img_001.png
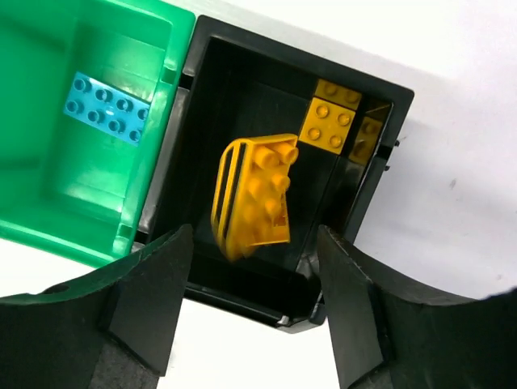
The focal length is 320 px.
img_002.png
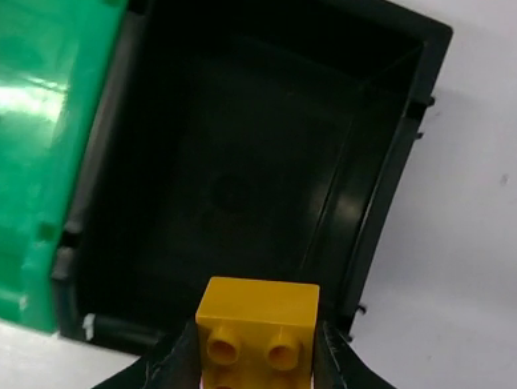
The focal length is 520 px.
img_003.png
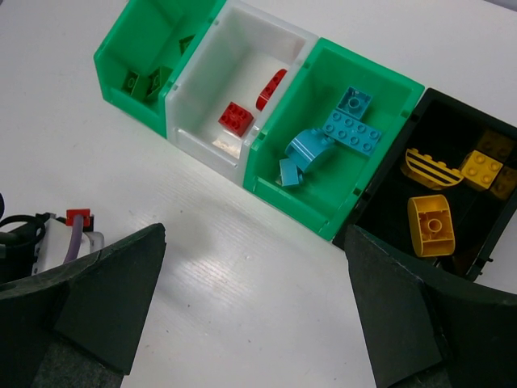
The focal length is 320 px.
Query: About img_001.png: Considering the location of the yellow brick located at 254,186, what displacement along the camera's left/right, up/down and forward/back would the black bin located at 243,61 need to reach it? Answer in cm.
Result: 0.6 cm to the right; 7.3 cm down; 1.4 cm forward
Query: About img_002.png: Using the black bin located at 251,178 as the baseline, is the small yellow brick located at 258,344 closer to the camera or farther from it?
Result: closer
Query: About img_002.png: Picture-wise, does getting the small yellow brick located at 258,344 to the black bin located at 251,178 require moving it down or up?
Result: up
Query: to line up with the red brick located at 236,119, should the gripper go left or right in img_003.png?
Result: left
